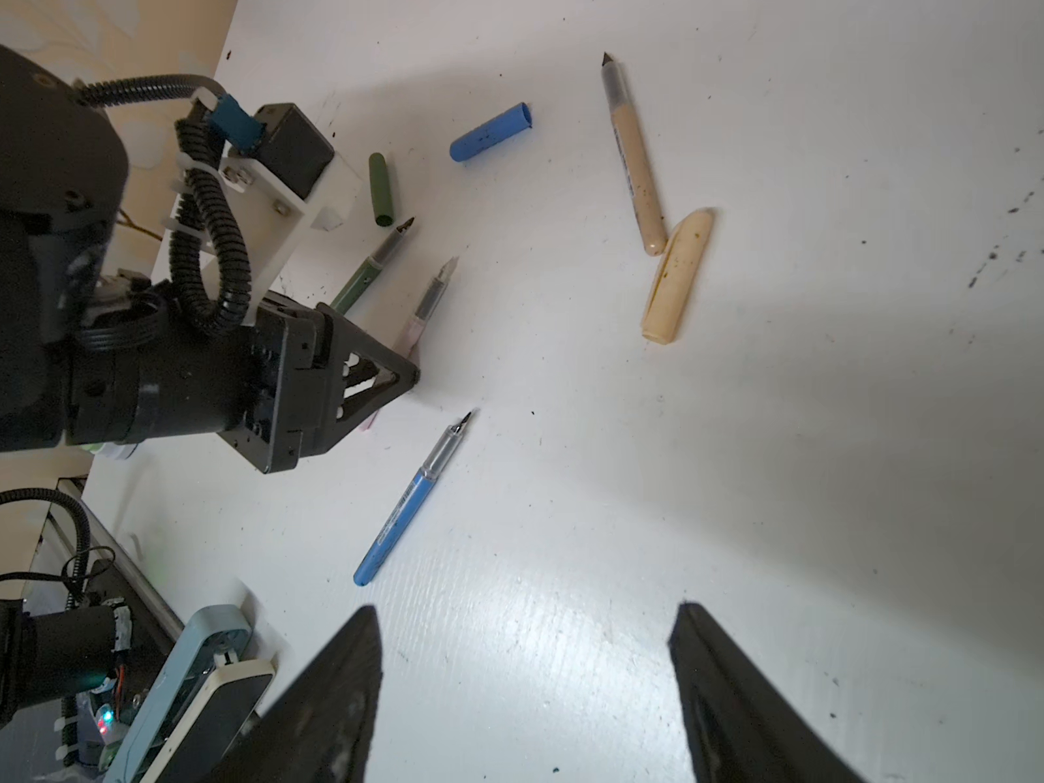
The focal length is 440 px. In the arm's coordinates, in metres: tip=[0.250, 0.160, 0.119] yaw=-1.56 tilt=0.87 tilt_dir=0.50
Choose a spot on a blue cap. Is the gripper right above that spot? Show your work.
Blue cap: pixel (510, 123)
Spot straight below the gripper: (650, 569)
Error right in the image ≈ -0.063 m
Error up in the image ≈ 0.239 m
Image right, in the arm's axes = (cos(yaw), sin(yaw)) = (cos(-1.56), sin(-1.56)) = (0.011, -1.000)
Image up, in the arm's axes = (-sin(yaw), cos(yaw)) = (1.000, 0.011)
Move = error right × image right + error up × image up = -0.063 × (0.011, -1.000) + 0.239 × (1.000, 0.011) = (0.238, 0.066) m
Goal = tip + move = (0.250, 0.160) + (0.238, 0.066) = (0.488, 0.226) m
Distance to move = √(0.238² + 0.066²) = 0.247 m
Lined up (within 0.02 m)? 0.247 ≥ 0.02, so no
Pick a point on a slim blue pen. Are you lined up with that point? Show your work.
Slim blue pen: pixel (428, 474)
Spot straight below the gripper: (650, 569)
Error right in the image ≈ -0.123 m
Error up in the image ≈ 0.042 m
Image right, in the arm's axes = (cos(yaw), sin(yaw)) = (cos(-1.56), sin(-1.56)) = (0.011, -1.000)
Image up, in the arm's axes = (-sin(yaw), cos(yaw)) = (1.000, 0.011)
Move = error right × image right + error up × image up = -0.123 × (0.011, -1.000) + 0.042 × (1.000, 0.011) = (0.041, 0.123) m
Goal = tip + move = (0.250, 0.160) + (0.041, 0.123) = (0.291, 0.283) m
Distance to move = √(0.041² + 0.123²) = 0.130 m
Lined up (within 0.02 m)? 0.130 ≥ 0.02, so no
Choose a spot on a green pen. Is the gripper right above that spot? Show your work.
Green pen: pixel (367, 273)
Spot straight below the gripper: (650, 569)
Error right in the image ≈ -0.187 m
Error up in the image ≈ 0.180 m
Image right, in the arm's axes = (cos(yaw), sin(yaw)) = (cos(-1.56), sin(-1.56)) = (0.011, -1.000)
Image up, in the arm's axes = (-sin(yaw), cos(yaw)) = (1.000, 0.011)
Move = error right × image right + error up × image up = -0.187 × (0.011, -1.000) + 0.180 × (1.000, 0.011) = (0.178, 0.189) m
Goal = tip + move = (0.250, 0.160) + (0.178, 0.189) = (0.428, 0.349) m
Distance to move = √(0.178² + 0.189²) = 0.260 m
Lined up (within 0.02 m)? 0.260 ≥ 0.02, so no
